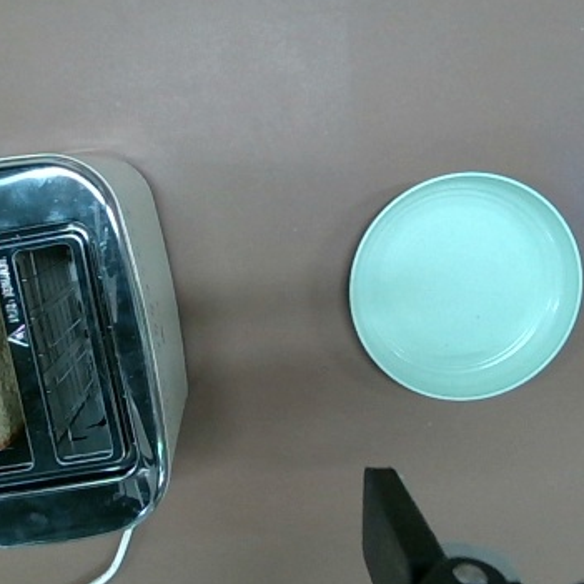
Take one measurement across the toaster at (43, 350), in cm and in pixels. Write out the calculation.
Real size ≈ 24.6 cm
Opposite edges: (7, 157), (79, 536)
Size in pixels = √((79 − 7)² + (536 − 157)²) = 386 px
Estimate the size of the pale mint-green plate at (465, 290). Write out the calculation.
Real size ≈ 19.8 cm
Opposite edges: (350, 287), (581, 287)
Size in pixels = 581 − 350 = 231 px
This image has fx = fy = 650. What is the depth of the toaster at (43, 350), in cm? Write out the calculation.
Distance = focal length × real size / size in pixels = 650 × 24.6 / 386 = 41.4 cm
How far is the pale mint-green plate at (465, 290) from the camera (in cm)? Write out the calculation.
Distance = focal length × real size / size in pixels = 650 × 19.8 / 231 = 55.7 cm
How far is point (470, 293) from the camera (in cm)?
56.5
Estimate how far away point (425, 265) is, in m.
0.56
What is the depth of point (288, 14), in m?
0.55
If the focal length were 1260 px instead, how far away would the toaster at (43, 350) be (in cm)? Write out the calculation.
Distance = focal length × real size / size in pixels = 1260 × 24.6 / 386 = 80.3 cm
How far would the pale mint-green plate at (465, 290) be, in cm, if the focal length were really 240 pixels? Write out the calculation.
Distance = focal length × real size / size in pixels = 240 × 19.8 / 231 = 20.6 cm
